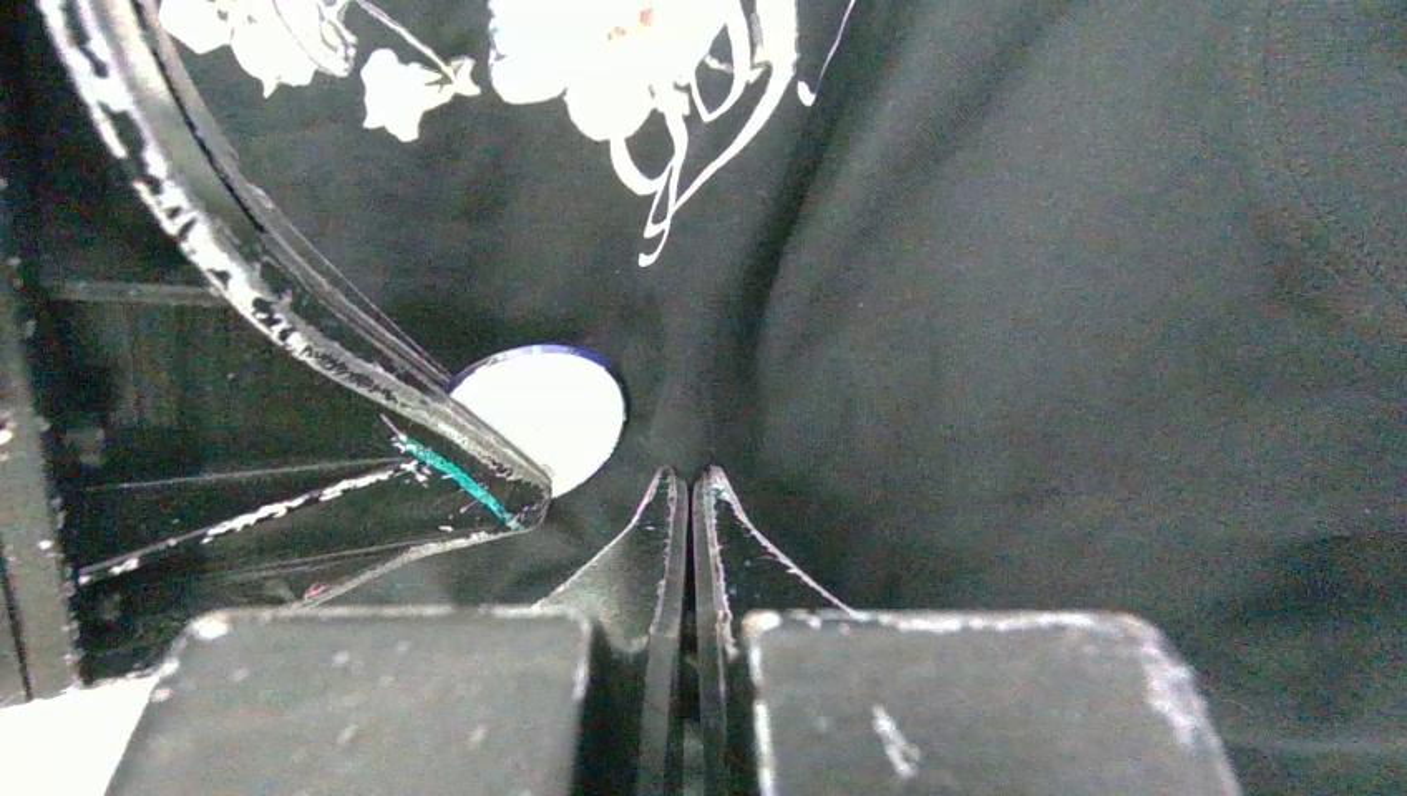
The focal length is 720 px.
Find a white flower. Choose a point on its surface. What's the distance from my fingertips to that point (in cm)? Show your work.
Where the fingertips would meet: pixel (692, 481), depth ≈ 15.0 cm
White flower: pixel (407, 90), depth ≈ 16.8 cm
Forward = object depth - fingertip depth = 16.8 - 15.0 = 1.8 cm
Right of the fingertips ≈ -6.7 cm
Down from the fingertips ≈ -9.0 cm
Total distance = √(forward² + right² + down²) = √(1.8² + (-6.7)² + (-9.0)²) = 11.4 cm
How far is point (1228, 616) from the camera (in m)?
0.143
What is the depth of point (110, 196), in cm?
7.6
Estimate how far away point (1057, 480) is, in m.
0.148
